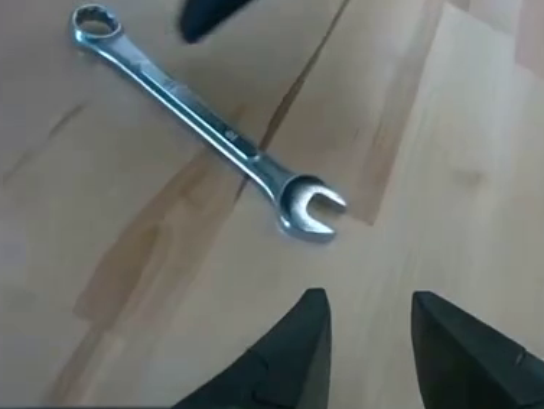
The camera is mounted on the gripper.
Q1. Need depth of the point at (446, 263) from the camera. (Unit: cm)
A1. Estimated at 15.1 cm.

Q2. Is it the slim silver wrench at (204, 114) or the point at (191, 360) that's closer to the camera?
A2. The point at (191, 360) is nearer.

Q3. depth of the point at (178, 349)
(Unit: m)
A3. It's roughly 0.119 m from the lens.

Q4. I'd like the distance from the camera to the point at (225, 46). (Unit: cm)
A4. The point at (225, 46) sits about 18.0 cm away.

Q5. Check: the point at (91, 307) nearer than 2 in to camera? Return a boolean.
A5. false

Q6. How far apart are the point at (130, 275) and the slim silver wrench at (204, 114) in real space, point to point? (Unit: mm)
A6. They're about 59 mm apart.

